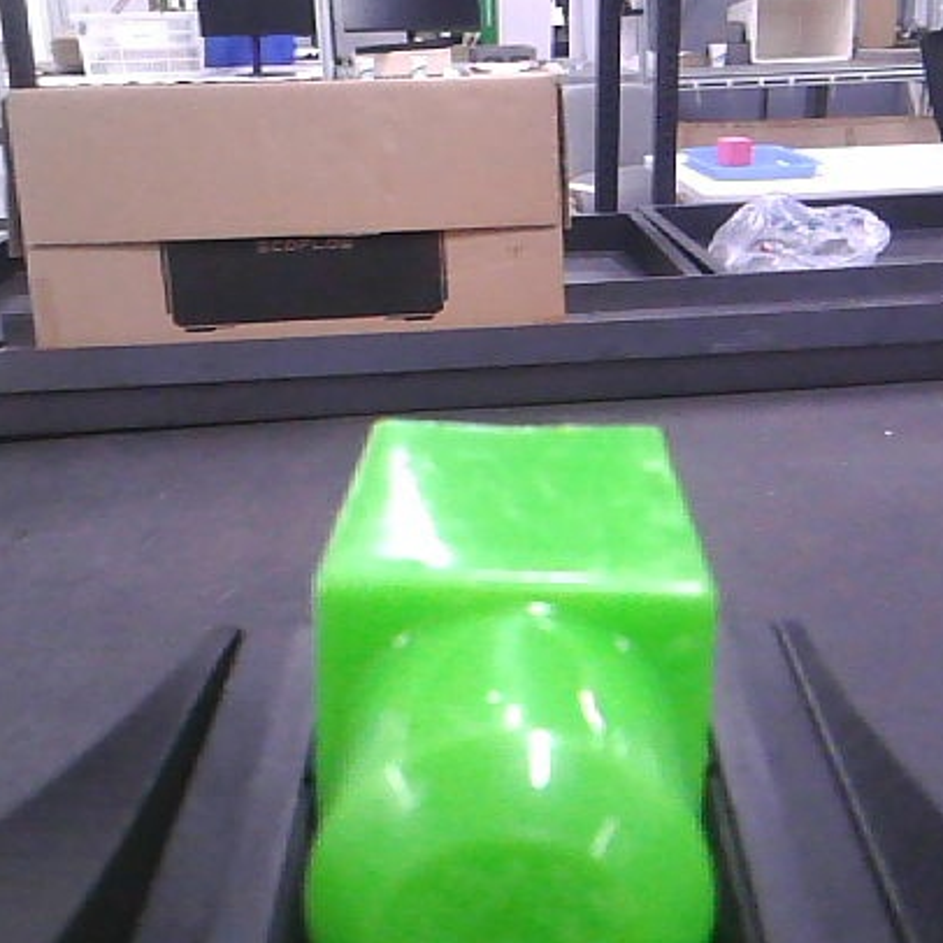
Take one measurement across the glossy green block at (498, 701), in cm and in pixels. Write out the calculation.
True size ≈ 3.1 cm
Edges: (314, 701), (711, 701)
Apparent size = 711 - 314 = 397 px
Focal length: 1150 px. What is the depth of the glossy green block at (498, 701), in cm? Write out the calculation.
Distance from the camera = focal length · true size / apparent size = 1150 · 3.1 / 397 = 9.0 cm
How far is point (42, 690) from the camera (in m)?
0.64
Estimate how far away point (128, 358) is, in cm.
96.5
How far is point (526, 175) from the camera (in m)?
0.99
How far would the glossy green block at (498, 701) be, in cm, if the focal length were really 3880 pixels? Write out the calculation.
Distance from the camera = focal length · true size / apparent size = 3880 · 3.1 / 397 = 30.3 cm
